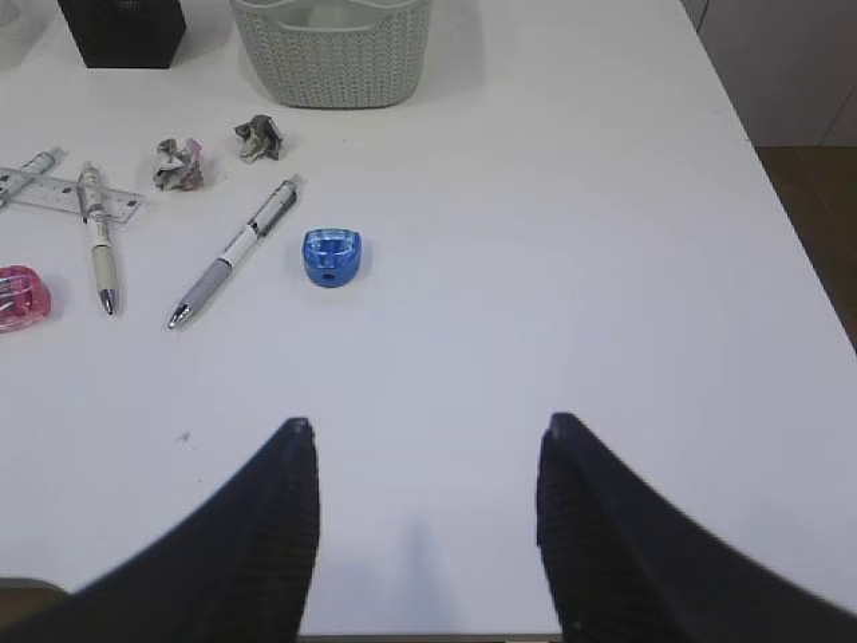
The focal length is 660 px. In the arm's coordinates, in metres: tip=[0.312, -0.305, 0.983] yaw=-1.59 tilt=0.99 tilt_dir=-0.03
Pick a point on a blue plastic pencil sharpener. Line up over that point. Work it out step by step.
Blue plastic pencil sharpener: pixel (331, 255)
Spot straight below the gripper: (412, 605)
Gap right in the image ≈ -0.050 m
Gap up in the image ≈ 0.203 m
Image right, in the arm's axes = (cos(yaw), sin(yaw)) = (cos(-1.59), sin(-1.59)) = (-0.019, -1.000)
Image up, in the arm's axes = (-sin(yaw), cos(yaw)) = (1.000, -0.019)
Move = gap right × image right + gap up × image up = -0.050 × (-0.019, -1.000) + 0.203 × (1.000, -0.019) = (0.204, 0.046) m
Target = tip + move = (0.312, -0.305) + (0.204, 0.046) = (0.516, -0.259) m
Distance to move = √(0.204² + 0.046²) = 0.209 m
Lined up before the move (within 0.02 m)? 0.209 ≥ 0.02, so no
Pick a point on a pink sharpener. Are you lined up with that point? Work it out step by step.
Pink sharpener: pixel (16, 295)
Spot straight below the gripper: (412, 605)
Gap right in the image ≈ -0.236 m
Gap up in the image ≈ 0.176 m
Image right, in the arm's axes = (cos(yaw), sin(yaw)) = (cos(-1.59), sin(-1.59)) = (-0.019, -1.000)
Image up, in the arm's axes = (-sin(yaw), cos(yaw)) = (1.000, -0.019)
Move = gap right × image right + gap up × image up = -0.236 × (-0.019, -1.000) + 0.176 × (1.000, -0.019) = (0.180, 0.233) m
Target = tip + move = (0.312, -0.305) + (0.180, 0.233) = (0.492, -0.072) m
Distance to move = √(0.180² + 0.233²) = 0.294 m
Lined up (within 0.02 m)? 0.294 ≥ 0.02, so no
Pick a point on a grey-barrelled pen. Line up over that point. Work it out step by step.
Grey-barrelled pen: pixel (232, 252)
Spot straight below the gripper: (412, 605)
Gap right in the image ≈ -0.116 m
Gap up in the image ≈ 0.214 m
Image right, in the arm's axes = (cos(yaw), sin(yaw)) = (cos(-1.59), sin(-1.59)) = (-0.019, -1.000)
Image up, in the arm's axes = (-sin(yaw), cos(yaw)) = (1.000, -0.019)
Move = gap right × image right + gap up × image up = -0.116 × (-0.019, -1.000) + 0.214 × (1.000, -0.019) = (0.216, 0.112) m
Target = tip + move = (0.312, -0.305) + (0.216, 0.112) = (0.528, -0.193) m
Distance to move = √(0.216² + 0.112²) = 0.243 m
Lined up before the move (within 0.02 m)? 0.243 ≥ 0.02, so no
